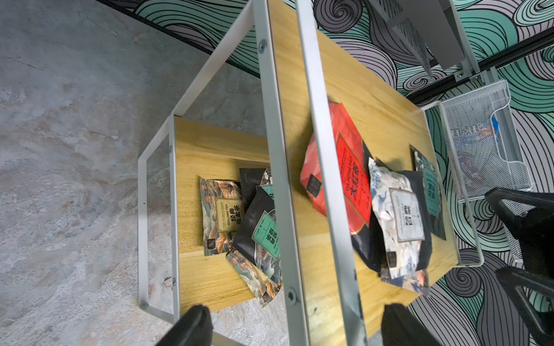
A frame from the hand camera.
Q: From the camera, how far is the spot at (490, 68)? [centimetres] Answer in a sentence.
A: The estimated depth of the spot at (490, 68) from the camera is 63.2 cm.
Q: please estimate depth for the spot at (456, 124)
[centimetres] Tell me briefly.
A: The depth of the spot at (456, 124) is 63.9 cm.
Q: Is the gap between the camera and the spot at (307, 42) smaller than 29 cm?
A: yes
Q: I need to know which of the spot at (98, 86) and the spot at (183, 203) is farther from the camera. Answer in a sentence.
A: Between the spot at (98, 86) and the spot at (183, 203), the object deeper in the scene is the spot at (98, 86).
Q: Estimate the camera's range to the spot at (132, 258). [centimetres] Tell me briefly.
A: The spot at (132, 258) is at a depth of 36.1 cm.
Q: Tell me the distance from the camera to the spot at (237, 284). [centimetres] Answer in a sentence.
A: The camera is separated from the spot at (237, 284) by 27.7 cm.
Q: Measure the straight-line distance from the spot at (98, 86) to the spot at (307, 42). [centimetres] Answer in a sentence.
A: Taking depth into account, the spot at (98, 86) and the spot at (307, 42) are 39.3 cm apart.
